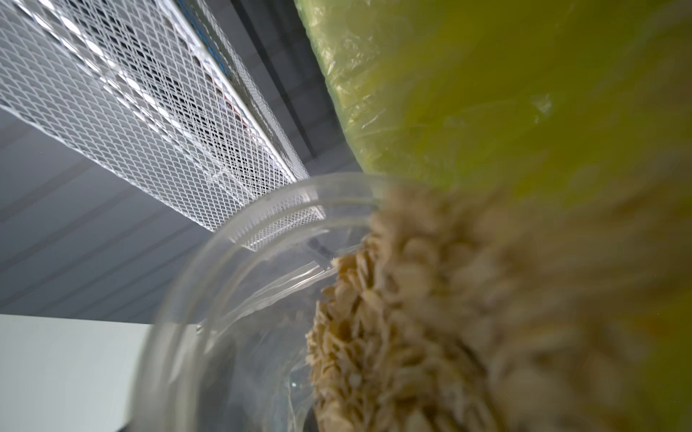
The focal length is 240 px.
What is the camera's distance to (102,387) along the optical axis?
1.708ft

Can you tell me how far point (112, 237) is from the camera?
0.39 metres

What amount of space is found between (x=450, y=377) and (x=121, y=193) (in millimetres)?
433

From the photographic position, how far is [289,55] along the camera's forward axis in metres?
0.28

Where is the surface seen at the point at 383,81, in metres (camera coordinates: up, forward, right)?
(0.071, 0.140, 0.028)

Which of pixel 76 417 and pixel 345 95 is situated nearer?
pixel 345 95

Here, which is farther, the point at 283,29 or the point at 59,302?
the point at 59,302

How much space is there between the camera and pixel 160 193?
0.636 feet

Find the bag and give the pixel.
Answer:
[505, 94]

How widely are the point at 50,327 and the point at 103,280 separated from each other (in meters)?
0.16

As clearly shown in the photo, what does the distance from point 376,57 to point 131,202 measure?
39.2 cm

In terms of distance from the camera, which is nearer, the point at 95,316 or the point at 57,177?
the point at 57,177

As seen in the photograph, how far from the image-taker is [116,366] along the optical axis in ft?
1.83

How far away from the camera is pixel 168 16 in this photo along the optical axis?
0.12 metres

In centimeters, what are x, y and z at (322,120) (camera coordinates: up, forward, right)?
(12.9, 36.3, -1.9)

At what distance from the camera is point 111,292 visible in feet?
1.63

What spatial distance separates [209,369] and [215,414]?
2.4cm

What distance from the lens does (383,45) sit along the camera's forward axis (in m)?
0.13
